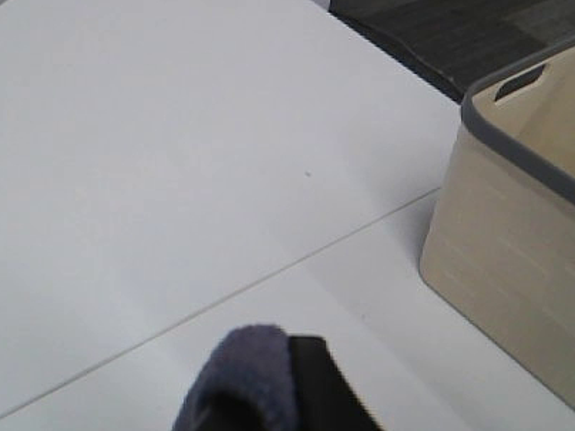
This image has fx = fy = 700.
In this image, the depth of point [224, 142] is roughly 32.3 inches.
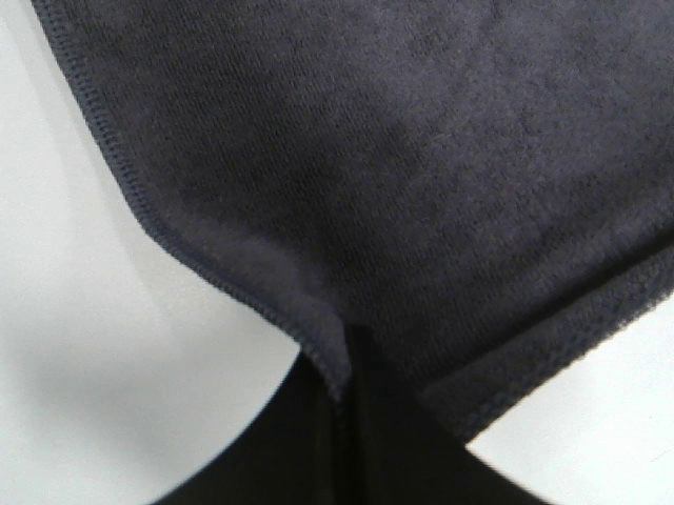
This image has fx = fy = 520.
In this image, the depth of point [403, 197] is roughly 5.9 inches.
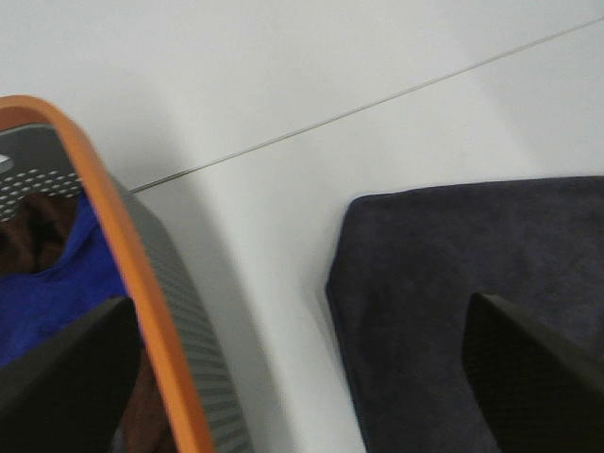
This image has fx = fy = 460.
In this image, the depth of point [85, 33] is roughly 23.0 inches.
